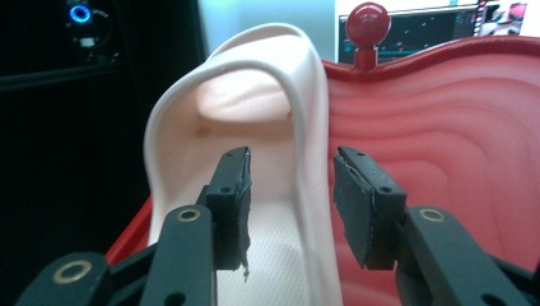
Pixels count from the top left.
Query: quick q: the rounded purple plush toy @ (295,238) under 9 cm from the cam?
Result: Not in this picture
Query: Can the camera see the pale pink moulded foam slipper right now?
Result: Yep
